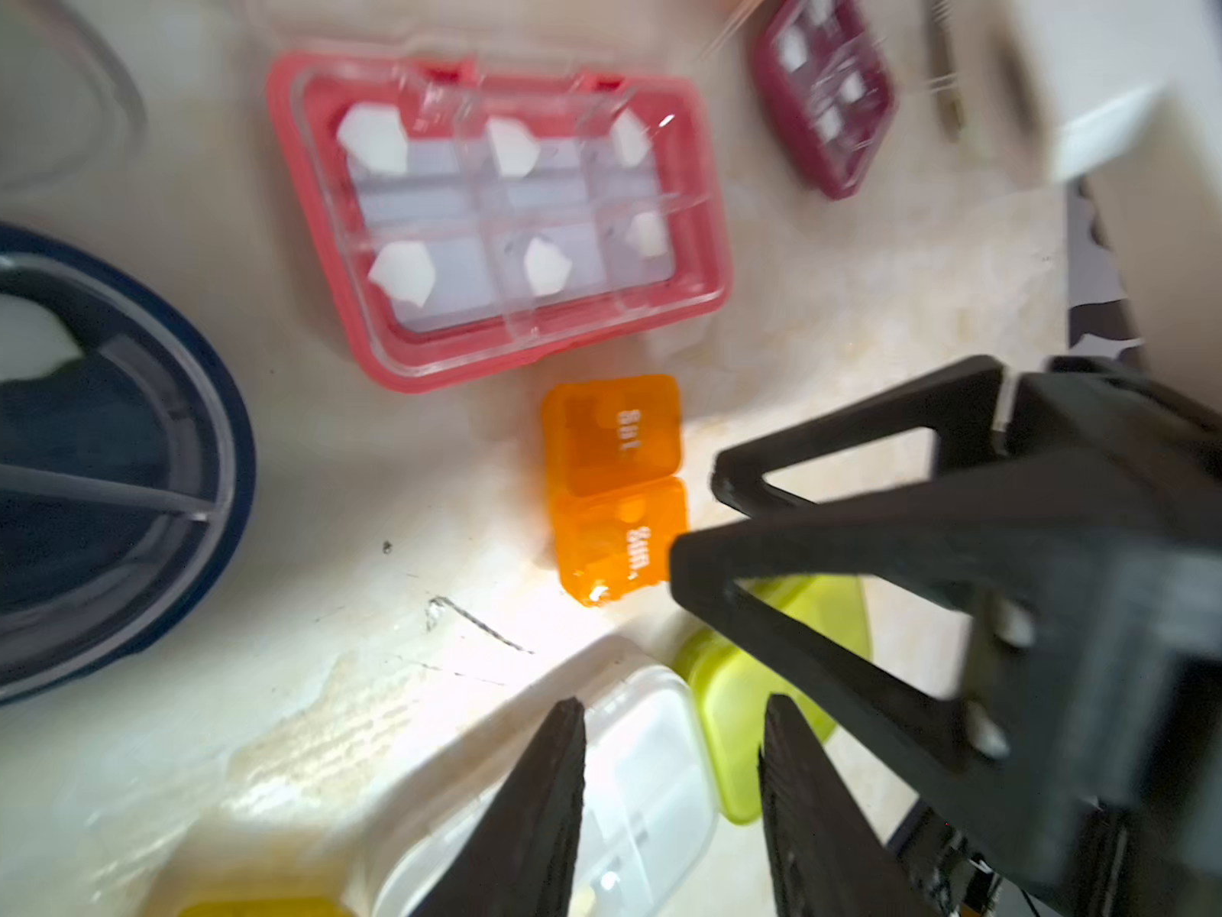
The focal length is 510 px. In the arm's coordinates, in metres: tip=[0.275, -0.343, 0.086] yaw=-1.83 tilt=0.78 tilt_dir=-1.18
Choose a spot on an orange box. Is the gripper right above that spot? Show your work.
Orange box: at (614, 425)
Spot straight below the gripper: (515, 625)
Offset right in the picture: about 0.021 m
Offset up in the picture: about 0.055 m
Picture right, in the arm's axes = (cos(yaw), sin(yaw)) = (cos(-1.83), sin(-1.83)) = (-0.256, -0.967)
Picture up, in the arm's axes = (-sin(yaw), cos(yaw)) = (0.967, -0.256)
Move = offset right * picture right + offset up * picture up = 0.021 * (-0.256, -0.967) + 0.055 * (0.967, -0.256) = (0.048, -0.034) m
New position = tip + move = (0.275, -0.343) + (0.048, -0.034) = (0.323, -0.377) m
Distance to move = sqrt(0.048^2 + (-0.034)^2) = 0.059 m
Lined up (within 0.02 m)? 0.059 >= 0.02, so no
